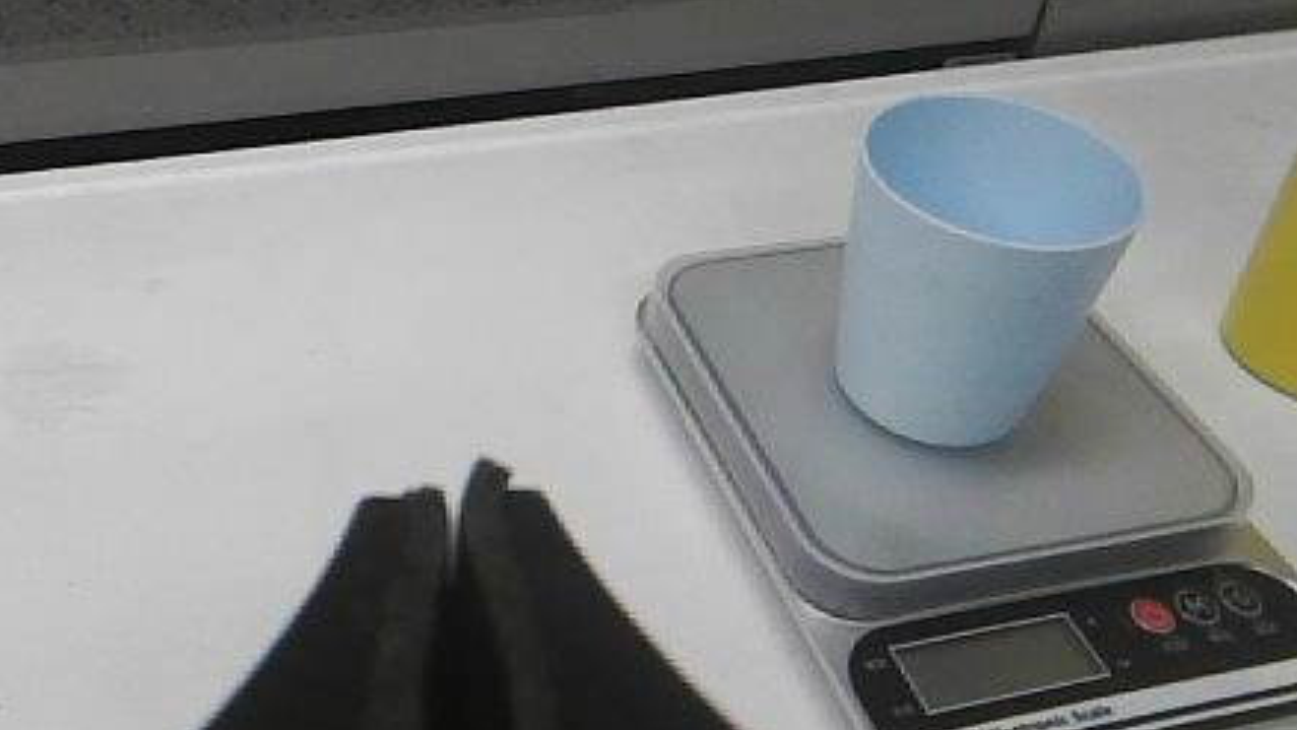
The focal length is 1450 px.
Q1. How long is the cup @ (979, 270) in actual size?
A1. I'd say 10.1 centimetres.

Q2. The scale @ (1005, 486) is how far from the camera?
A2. Its depth is about 41.4 centimetres.

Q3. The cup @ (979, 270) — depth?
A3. I'd estimate 37.3 centimetres.

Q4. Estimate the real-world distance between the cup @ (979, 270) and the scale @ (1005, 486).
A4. Around 7.7 centimetres.

